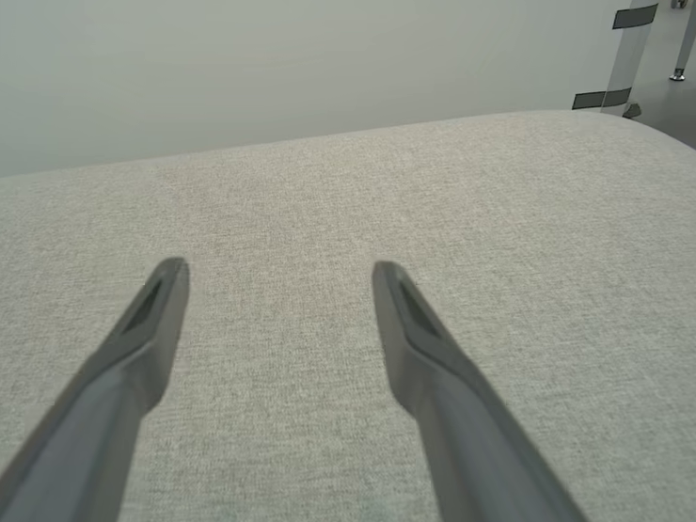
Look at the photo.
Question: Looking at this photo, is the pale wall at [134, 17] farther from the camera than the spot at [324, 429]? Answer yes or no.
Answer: yes

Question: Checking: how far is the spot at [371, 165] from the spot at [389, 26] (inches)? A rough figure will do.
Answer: 10

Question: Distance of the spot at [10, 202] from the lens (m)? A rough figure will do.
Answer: 0.31

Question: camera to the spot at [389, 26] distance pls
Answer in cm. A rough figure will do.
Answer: 51

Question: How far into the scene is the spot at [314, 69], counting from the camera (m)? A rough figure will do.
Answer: 0.53

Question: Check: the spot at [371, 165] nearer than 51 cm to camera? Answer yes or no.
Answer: yes

